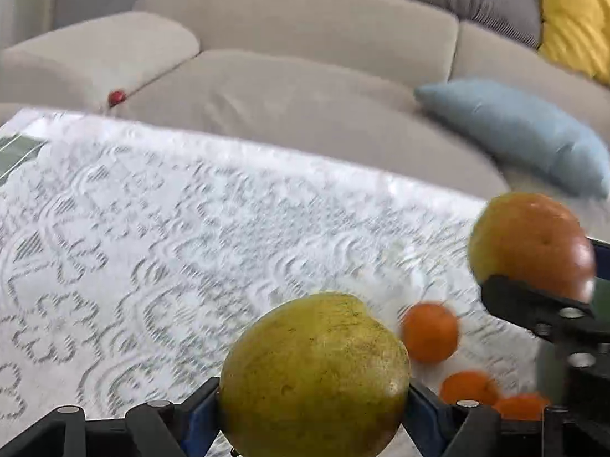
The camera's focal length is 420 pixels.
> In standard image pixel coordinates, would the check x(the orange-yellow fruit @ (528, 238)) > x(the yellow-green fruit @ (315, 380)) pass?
Yes
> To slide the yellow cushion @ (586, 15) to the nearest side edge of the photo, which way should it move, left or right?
Right
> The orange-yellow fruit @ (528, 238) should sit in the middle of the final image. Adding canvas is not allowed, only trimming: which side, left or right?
Left
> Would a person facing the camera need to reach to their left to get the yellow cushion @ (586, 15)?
Yes
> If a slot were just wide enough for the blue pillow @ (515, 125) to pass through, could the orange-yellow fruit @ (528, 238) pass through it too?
Yes
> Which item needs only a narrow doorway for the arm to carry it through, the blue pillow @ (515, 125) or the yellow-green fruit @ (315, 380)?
The yellow-green fruit
